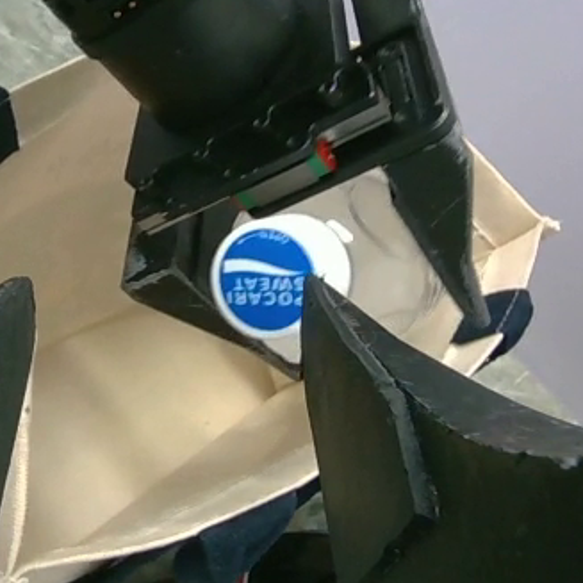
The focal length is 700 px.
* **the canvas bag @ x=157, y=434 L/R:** left
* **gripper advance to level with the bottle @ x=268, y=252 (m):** 0.02
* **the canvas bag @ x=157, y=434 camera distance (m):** 0.48
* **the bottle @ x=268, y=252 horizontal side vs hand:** right
